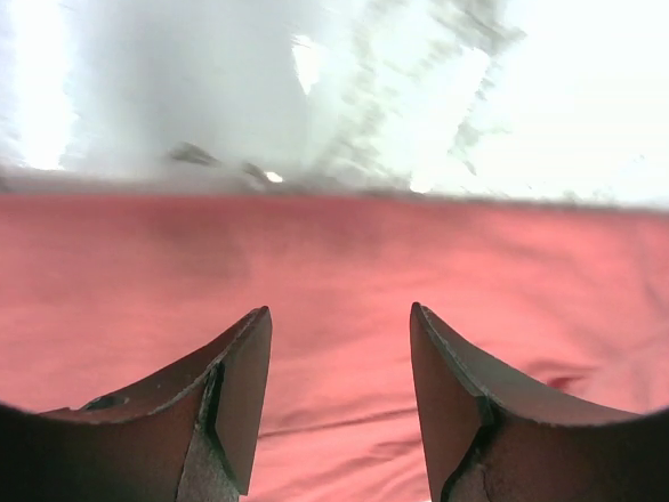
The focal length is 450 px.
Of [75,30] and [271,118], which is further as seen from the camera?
[271,118]

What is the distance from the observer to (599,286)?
0.808 feet

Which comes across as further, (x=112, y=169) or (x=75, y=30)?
(x=112, y=169)

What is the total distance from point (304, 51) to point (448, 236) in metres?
0.096

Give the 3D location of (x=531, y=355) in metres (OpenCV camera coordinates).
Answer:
(0.120, 0.063, 0.267)

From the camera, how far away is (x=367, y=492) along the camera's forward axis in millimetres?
317

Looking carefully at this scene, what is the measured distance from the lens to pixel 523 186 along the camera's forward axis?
18.2 cm

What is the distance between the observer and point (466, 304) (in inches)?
8.56

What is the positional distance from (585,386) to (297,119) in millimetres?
292

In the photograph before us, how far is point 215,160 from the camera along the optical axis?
0.446 feet

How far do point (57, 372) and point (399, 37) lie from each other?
166 millimetres

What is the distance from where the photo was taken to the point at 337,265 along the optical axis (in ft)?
0.579

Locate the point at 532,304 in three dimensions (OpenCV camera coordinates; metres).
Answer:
(0.106, 0.028, 0.236)

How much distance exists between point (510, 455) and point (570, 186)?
0.162 m

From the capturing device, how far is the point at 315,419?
238mm

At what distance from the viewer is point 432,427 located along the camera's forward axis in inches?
4.44

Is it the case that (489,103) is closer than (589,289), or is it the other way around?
(489,103)

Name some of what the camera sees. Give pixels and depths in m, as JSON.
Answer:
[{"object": "pink cloth", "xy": [337, 270], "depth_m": 0.178}]
